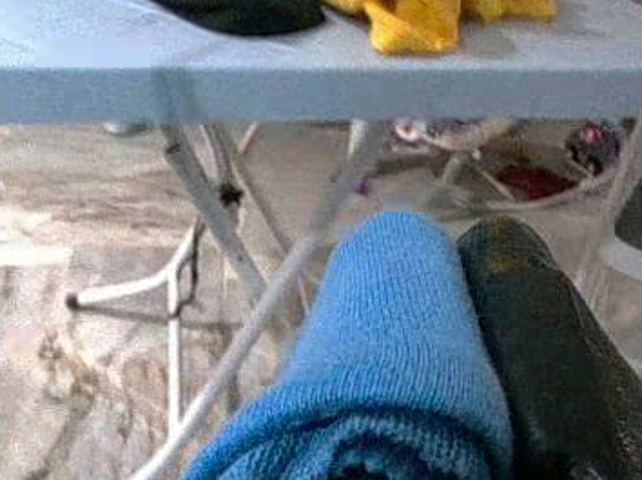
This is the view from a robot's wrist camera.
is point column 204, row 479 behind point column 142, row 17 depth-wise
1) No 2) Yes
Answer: 1) No
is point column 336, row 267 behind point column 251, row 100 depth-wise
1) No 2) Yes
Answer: 1) No
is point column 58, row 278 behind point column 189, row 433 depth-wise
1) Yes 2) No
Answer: 1) Yes
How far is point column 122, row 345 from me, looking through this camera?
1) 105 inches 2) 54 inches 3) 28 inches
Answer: 2) 54 inches
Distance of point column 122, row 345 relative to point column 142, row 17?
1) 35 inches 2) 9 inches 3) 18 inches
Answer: 1) 35 inches
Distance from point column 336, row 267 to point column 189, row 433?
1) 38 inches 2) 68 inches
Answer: 1) 38 inches
